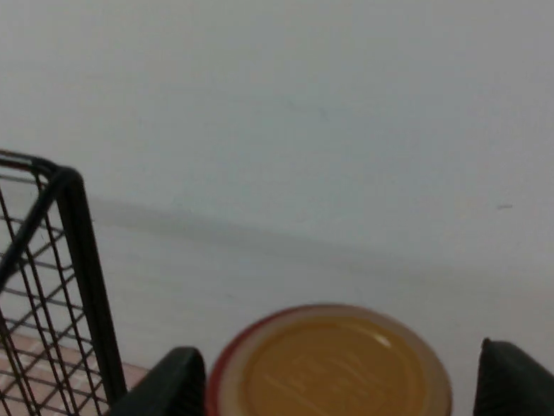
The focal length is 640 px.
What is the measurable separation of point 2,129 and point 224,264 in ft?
0.441

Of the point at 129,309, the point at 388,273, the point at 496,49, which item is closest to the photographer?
the point at 496,49

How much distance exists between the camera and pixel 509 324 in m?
0.305

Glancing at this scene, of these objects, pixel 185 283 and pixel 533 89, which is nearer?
pixel 533 89

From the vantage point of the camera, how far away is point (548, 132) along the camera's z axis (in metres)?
0.247

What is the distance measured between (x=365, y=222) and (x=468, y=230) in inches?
1.86

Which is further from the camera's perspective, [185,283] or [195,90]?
[185,283]

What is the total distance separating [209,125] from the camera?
11.74 inches

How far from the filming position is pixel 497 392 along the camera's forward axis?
96 mm

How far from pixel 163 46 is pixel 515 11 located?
14.6cm

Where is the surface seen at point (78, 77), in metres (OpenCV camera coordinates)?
(-0.093, -0.061, 0.308)

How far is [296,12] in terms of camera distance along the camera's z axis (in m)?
0.256

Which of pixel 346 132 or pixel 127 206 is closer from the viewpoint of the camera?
pixel 346 132

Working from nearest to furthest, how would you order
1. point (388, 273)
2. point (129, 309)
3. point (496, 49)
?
point (496, 49)
point (388, 273)
point (129, 309)

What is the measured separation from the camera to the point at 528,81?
0.785 ft

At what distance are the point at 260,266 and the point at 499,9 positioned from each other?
0.568ft

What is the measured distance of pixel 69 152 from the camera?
1.102 feet

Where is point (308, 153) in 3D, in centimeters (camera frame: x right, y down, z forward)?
(1.4, -2.5, 28.9)

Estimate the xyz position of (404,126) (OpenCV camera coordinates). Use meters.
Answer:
(0.053, -0.034, 0.266)

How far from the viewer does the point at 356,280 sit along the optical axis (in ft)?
1.052

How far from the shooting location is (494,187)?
26.8 cm

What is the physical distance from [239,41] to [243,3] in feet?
0.052

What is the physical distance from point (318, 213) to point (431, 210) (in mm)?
54
